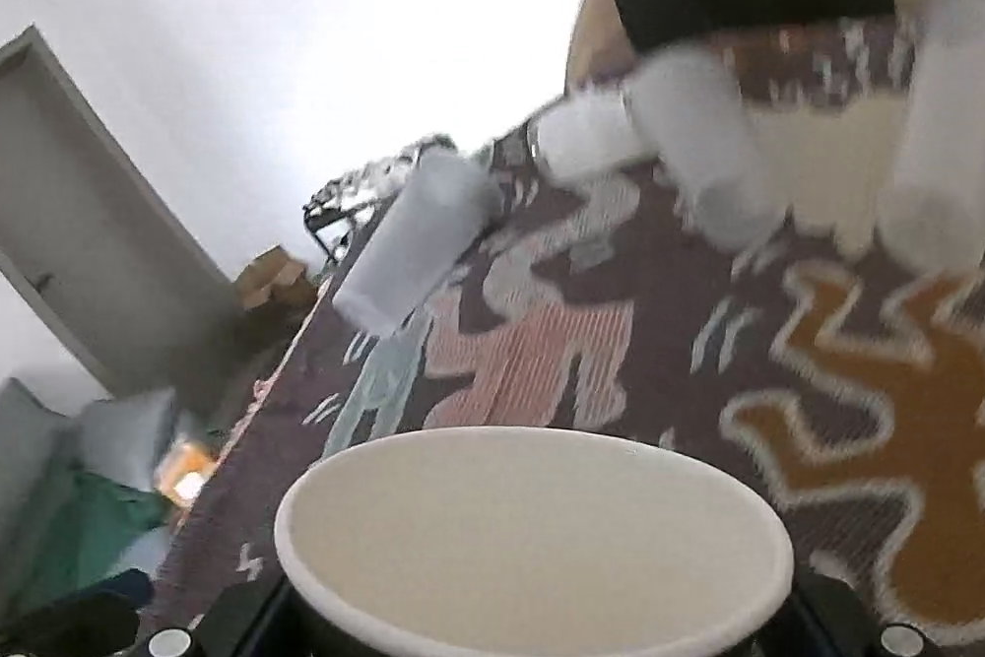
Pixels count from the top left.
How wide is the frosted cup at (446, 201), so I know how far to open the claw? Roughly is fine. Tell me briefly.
About 72 mm across.

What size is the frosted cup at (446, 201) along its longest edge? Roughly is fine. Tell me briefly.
Approximately 165 mm.

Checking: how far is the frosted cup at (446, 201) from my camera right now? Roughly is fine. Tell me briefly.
Depth: 483 mm.

